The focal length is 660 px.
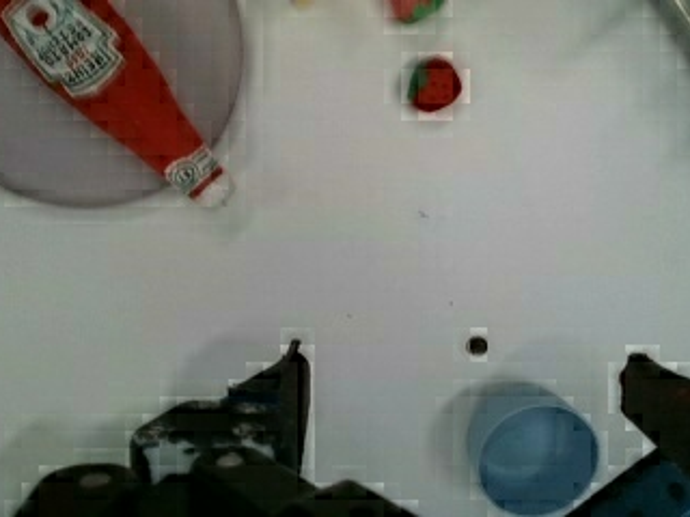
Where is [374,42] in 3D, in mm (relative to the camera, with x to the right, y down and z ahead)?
(20, -146, 447)

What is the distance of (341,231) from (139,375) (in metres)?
0.176

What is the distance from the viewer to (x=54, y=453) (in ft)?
1.548

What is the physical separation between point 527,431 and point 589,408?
2.19 inches

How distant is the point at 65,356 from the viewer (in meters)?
0.462

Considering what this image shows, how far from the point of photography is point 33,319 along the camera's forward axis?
45.5 centimetres

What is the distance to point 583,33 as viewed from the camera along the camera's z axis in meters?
0.461

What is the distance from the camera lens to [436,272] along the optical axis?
1.609ft

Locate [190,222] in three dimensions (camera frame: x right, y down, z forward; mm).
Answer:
(-105, -24, 451)

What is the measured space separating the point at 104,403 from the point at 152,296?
0.282 ft

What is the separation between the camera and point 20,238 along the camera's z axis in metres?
0.440

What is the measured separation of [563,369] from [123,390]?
326mm

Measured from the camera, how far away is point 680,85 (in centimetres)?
47.7

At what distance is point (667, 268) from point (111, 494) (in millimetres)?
506

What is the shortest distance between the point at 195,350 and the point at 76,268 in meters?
0.098

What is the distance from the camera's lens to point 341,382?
0.493m

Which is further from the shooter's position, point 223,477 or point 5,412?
point 5,412

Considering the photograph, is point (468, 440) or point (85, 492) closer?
point (85, 492)

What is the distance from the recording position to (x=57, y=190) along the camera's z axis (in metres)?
0.431

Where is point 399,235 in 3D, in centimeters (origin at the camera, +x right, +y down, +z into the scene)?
(4.0, -1.6, 47.9)

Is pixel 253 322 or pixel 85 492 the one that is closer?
pixel 85 492
